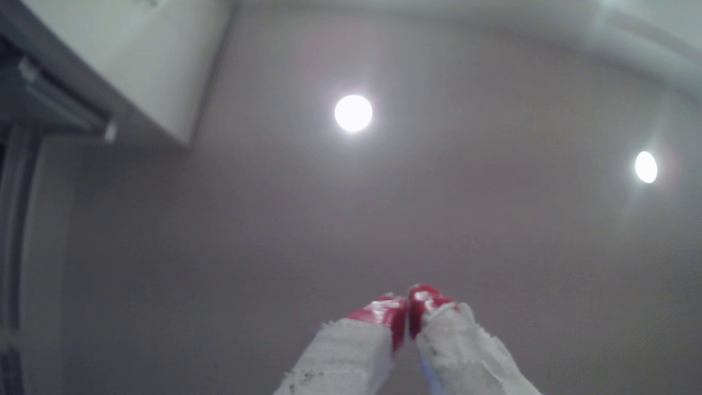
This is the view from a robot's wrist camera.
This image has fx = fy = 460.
Prompt: Range to pixel <189, 303>? In cm, please.
Response: 79.1cm.

Prompt: What's the range from the camera to pixel <144, 207>? In cm, please.
Response: 82.3cm.

Prompt: If I'm looking through this camera, how far away is pixel <336, 141>? In cm, please.
Response: 84.7cm.

Prompt: I'd like to know the distance between pixel <321, 78> and pixel <336, 141>. In cm, please.
Response: 14.1cm.

